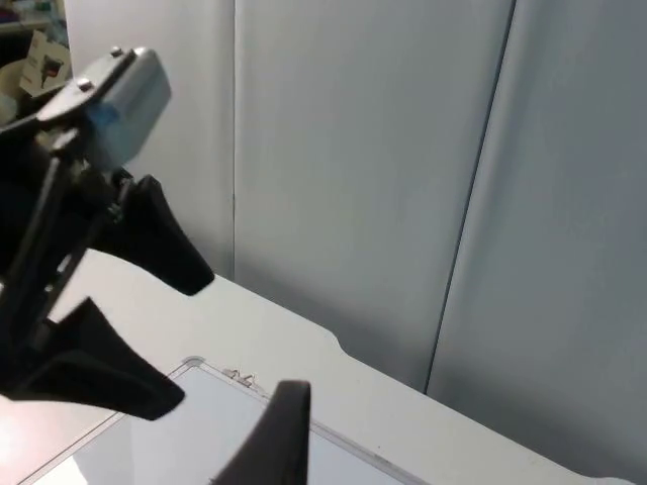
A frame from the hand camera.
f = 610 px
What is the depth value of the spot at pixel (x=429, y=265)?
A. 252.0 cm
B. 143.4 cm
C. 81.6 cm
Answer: C.
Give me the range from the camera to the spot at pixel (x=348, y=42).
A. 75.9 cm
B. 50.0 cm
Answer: A.
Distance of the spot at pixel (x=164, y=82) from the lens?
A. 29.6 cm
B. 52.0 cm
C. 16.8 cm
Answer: A.
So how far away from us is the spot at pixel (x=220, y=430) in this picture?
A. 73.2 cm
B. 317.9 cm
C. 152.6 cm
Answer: A.
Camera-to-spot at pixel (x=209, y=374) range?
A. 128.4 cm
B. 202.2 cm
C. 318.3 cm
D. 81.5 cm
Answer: D.
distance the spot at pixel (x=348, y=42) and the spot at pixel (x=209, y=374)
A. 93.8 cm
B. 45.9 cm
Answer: B.
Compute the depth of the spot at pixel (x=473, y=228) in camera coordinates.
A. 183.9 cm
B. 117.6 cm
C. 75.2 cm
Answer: C.
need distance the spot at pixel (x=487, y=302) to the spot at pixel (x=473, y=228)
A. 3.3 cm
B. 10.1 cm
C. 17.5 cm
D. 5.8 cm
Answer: B.
